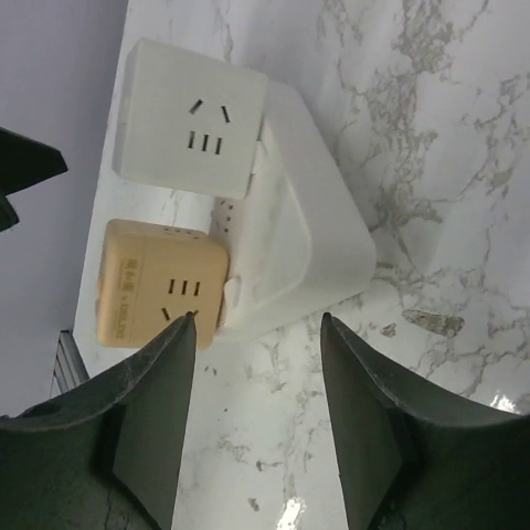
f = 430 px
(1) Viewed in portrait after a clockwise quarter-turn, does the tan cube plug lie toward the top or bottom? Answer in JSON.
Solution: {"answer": "top"}
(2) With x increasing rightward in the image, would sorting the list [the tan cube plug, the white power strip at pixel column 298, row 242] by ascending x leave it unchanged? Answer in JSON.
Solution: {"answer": "yes"}
